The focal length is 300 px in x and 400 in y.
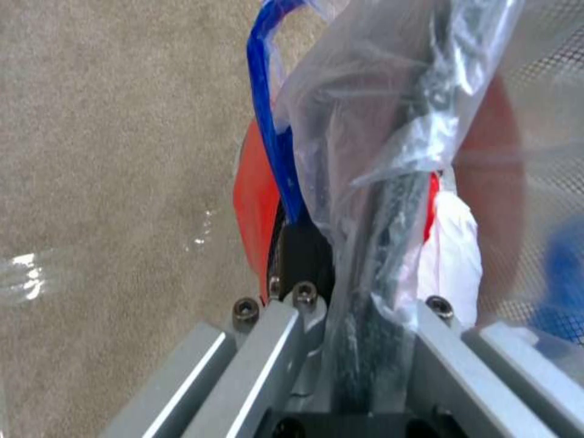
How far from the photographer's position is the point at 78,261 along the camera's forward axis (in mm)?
382

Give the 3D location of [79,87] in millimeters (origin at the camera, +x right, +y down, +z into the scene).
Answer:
(-292, -135, 406)

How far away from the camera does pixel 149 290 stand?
0.40 m

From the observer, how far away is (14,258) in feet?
1.19

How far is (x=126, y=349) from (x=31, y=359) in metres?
0.10

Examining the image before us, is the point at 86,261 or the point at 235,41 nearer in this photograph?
the point at 86,261

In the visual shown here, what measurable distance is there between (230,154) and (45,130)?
0.24 m

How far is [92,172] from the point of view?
1.307ft

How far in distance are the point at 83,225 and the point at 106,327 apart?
10.5 centimetres

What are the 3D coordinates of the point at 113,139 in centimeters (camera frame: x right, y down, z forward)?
(-24.8, -8.3, 41.1)

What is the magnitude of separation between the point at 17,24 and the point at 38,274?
252mm

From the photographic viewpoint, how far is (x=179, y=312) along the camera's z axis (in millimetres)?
411

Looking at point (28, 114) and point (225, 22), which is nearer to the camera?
point (28, 114)

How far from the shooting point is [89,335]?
37.6 centimetres

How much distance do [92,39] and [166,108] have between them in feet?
0.40

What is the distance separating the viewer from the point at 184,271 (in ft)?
1.38

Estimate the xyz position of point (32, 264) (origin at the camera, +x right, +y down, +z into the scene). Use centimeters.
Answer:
(-32.3, 4.3, 36.7)

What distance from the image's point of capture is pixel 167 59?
447 mm

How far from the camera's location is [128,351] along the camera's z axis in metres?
0.39

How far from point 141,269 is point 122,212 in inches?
2.52

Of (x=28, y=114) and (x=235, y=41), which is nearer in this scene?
(x=28, y=114)
